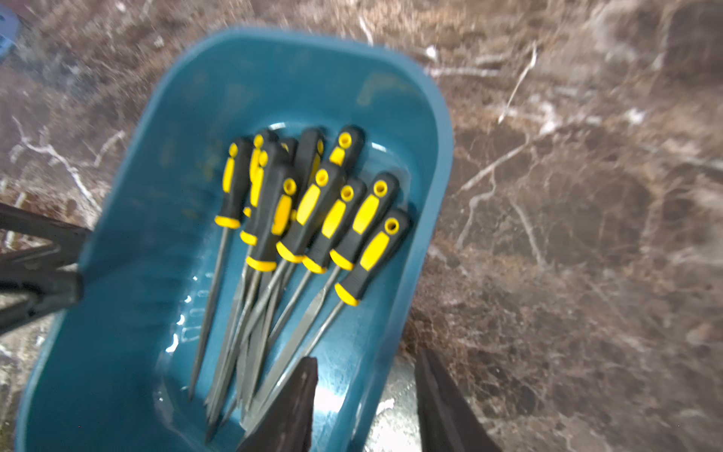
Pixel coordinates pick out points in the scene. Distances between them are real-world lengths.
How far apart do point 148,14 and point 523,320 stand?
0.418 meters

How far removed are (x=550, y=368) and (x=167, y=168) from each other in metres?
0.241

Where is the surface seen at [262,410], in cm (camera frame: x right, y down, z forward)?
(-6.1, 10.9, 16.0)

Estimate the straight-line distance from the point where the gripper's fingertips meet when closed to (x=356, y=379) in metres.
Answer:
0.063

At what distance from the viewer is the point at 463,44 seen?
175 mm

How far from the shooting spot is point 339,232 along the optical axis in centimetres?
15.2

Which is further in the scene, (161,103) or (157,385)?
(157,385)

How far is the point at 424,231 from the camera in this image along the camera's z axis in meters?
0.096

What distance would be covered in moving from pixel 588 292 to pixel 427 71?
160 millimetres

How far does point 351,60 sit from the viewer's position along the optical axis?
0.123 m

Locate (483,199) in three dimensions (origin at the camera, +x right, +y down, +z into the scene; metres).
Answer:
(0.077, -0.016, 0.155)

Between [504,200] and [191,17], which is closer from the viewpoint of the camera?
[504,200]

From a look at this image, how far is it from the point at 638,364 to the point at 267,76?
0.252 m

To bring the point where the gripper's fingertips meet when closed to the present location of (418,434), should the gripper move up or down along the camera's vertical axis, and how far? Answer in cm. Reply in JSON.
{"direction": "down", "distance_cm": 5.8}

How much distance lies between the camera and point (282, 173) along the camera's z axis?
147 mm

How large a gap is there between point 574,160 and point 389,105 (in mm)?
113

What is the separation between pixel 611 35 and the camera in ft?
0.506

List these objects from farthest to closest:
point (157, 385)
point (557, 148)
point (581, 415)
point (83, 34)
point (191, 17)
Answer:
point (83, 34), point (191, 17), point (157, 385), point (557, 148), point (581, 415)

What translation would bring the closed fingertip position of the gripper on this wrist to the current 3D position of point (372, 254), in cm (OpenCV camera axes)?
(0.7, -3.6, 5.1)

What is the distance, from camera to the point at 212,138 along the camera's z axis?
170 mm

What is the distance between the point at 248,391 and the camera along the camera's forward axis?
163 millimetres

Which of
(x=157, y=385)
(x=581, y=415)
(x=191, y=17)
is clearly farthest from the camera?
(x=191, y=17)

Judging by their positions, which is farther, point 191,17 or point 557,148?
point 191,17

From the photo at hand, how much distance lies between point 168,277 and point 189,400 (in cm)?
7.9

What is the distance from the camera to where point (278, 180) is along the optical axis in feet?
0.482

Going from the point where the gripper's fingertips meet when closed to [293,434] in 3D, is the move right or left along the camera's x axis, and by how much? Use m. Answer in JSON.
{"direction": "left", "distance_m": 0.019}

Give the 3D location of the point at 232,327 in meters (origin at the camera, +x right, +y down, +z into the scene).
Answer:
(-0.085, 0.064, 0.171)
